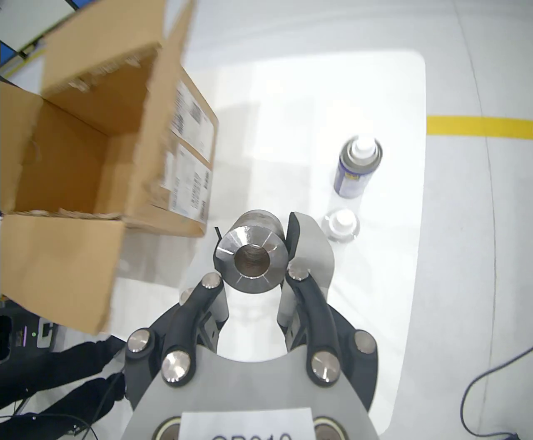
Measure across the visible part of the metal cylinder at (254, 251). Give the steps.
Actual size ≈ 3.4 cm
Edge pixels: (216, 259), (285, 245)
Apparent size = √((285 − 216)² + (259 − 245)²) = 70 px
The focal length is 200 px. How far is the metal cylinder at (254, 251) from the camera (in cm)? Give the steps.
Depth = focal length × actual size ÷ apparent size = 200 × 3.4 ÷ 70 = 9.7 cm
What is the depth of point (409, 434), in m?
0.623
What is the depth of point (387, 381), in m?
0.253
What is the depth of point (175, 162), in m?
0.282
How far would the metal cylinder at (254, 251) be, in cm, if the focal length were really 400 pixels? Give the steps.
Depth = focal length × actual size ÷ apparent size = 400 × 3.4 ÷ 70 = 19.4 cm
